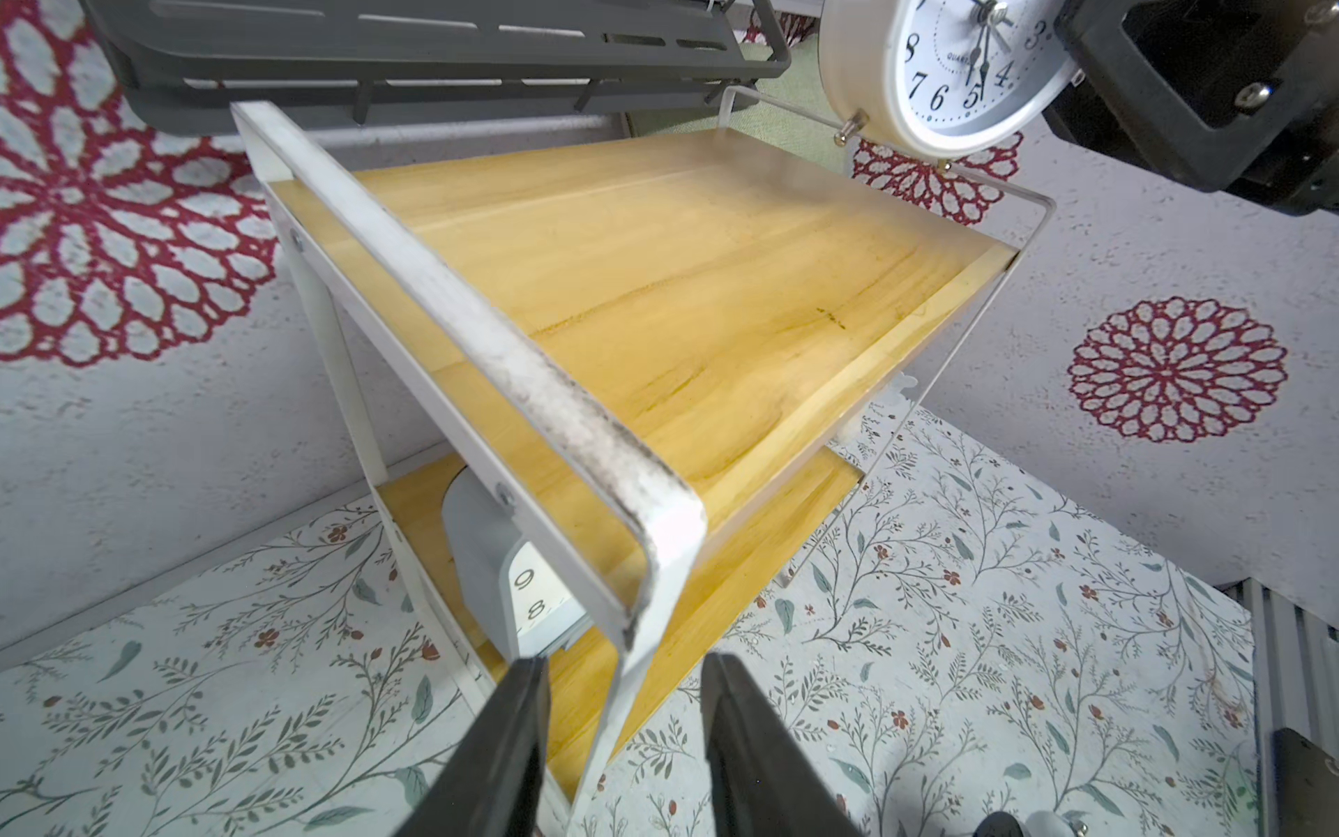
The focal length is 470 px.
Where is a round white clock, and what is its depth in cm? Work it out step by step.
Position in the image: (950, 71)
Endpoints: (821, 79), (1070, 79)
Span in the image = 1070 - 821 = 249 px
Real span ≈ 8.9 cm
Distance = focal length · real span / span in the image = 470 · 8.9 / 249 = 16.8 cm
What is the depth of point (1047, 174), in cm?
57.4
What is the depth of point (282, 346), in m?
0.39
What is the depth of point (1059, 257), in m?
0.59
